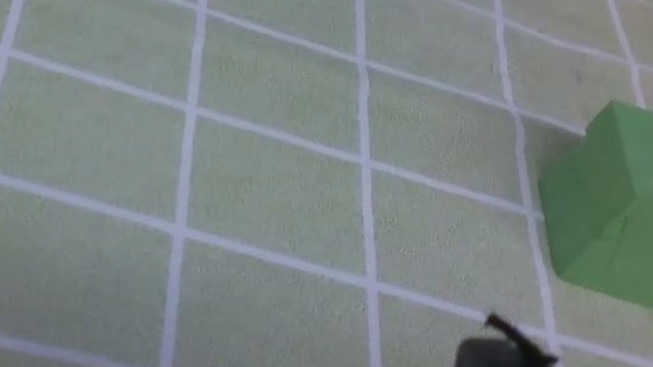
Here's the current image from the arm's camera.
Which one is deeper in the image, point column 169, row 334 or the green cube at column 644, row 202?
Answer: The green cube at column 644, row 202
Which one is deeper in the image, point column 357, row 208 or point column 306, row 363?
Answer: Point column 357, row 208
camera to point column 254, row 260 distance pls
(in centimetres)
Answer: 26.0 cm
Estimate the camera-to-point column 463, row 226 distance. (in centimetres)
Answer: 29.9 cm
